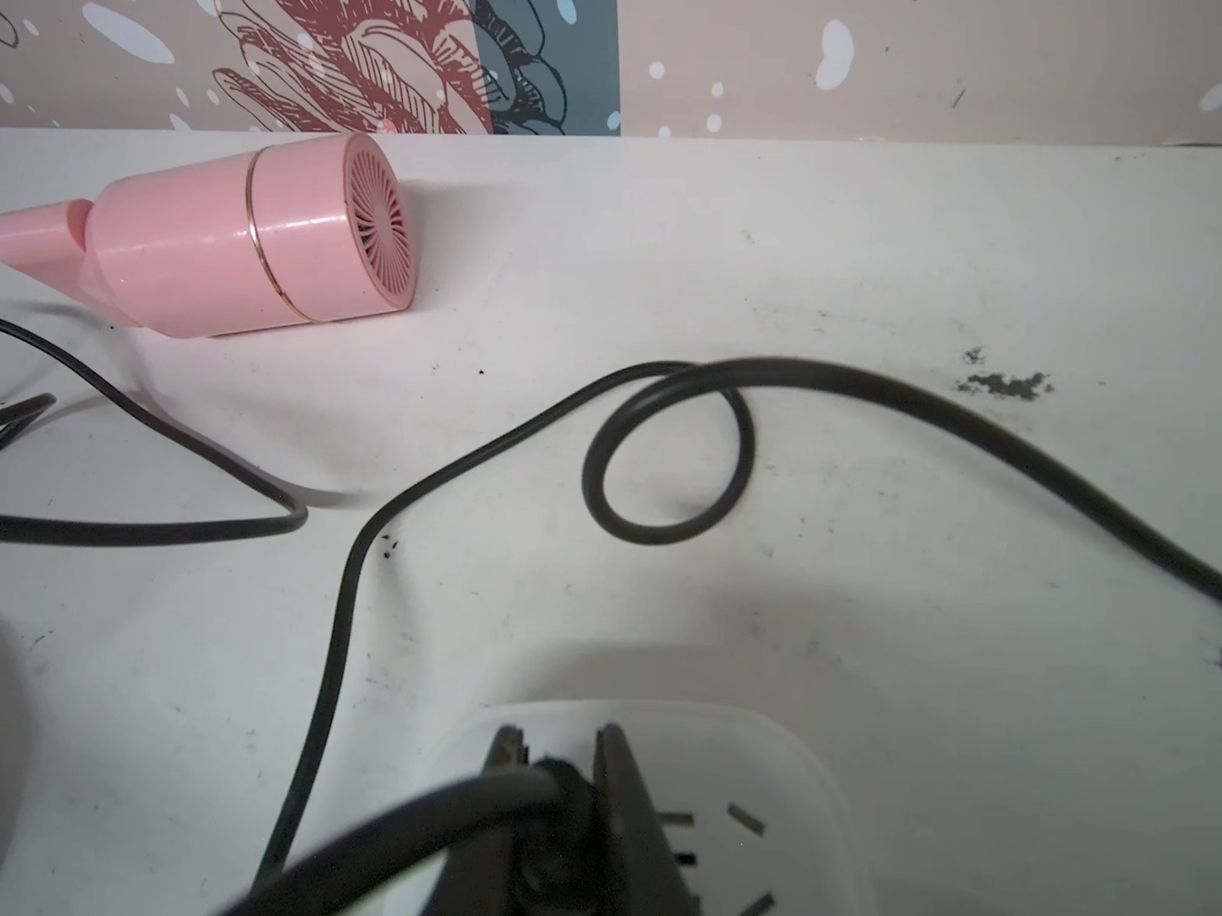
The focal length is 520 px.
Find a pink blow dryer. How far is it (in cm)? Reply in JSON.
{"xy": [267, 239], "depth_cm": 19.9}
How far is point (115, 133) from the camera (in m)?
0.403
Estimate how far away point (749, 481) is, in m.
0.176
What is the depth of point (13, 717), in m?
0.173
